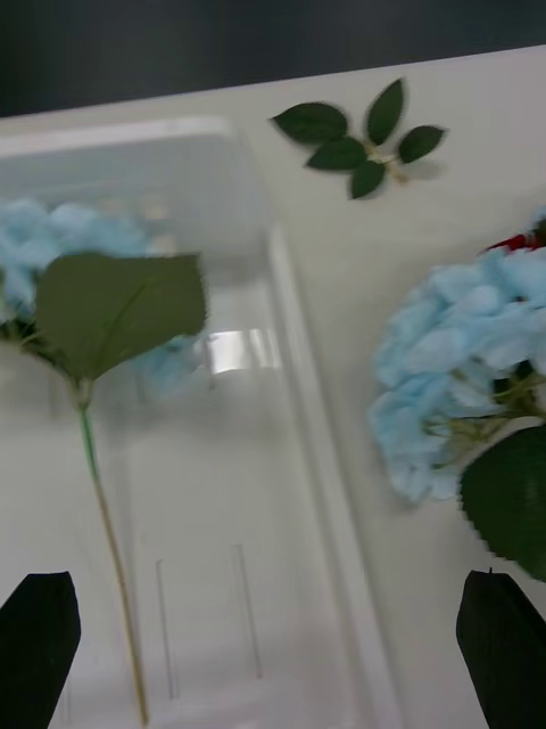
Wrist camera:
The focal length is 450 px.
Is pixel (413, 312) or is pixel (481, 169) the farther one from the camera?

pixel (481, 169)

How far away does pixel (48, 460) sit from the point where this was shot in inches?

11.8 inches

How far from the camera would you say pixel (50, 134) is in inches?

9.8 inches

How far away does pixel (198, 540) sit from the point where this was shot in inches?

11.2 inches

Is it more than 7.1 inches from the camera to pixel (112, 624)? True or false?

true

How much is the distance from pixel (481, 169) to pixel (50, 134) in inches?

14.3 inches

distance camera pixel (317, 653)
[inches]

10.4 inches

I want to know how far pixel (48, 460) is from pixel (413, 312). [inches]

10.1 inches

